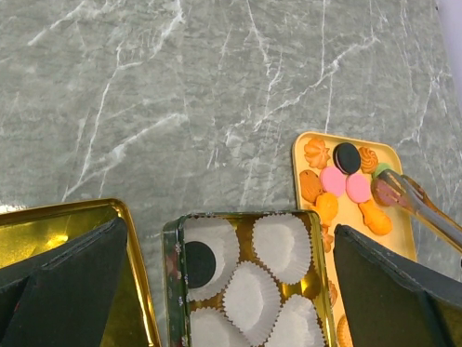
Compared with the gold lid at (3, 232), the tin at (174, 334) sits to the right in the photo.
To reach the paper cup at (222, 237), the gold lid at (3, 232) would have to move horizontally in the image, toward the right.
In this shot, the vertical image direction of the tin at (174, 334) with respect to the paper cup at (222, 237) is down.
the on-screen vertical direction for getting the gold lid at (3, 232) to the tin at (174, 334) is down
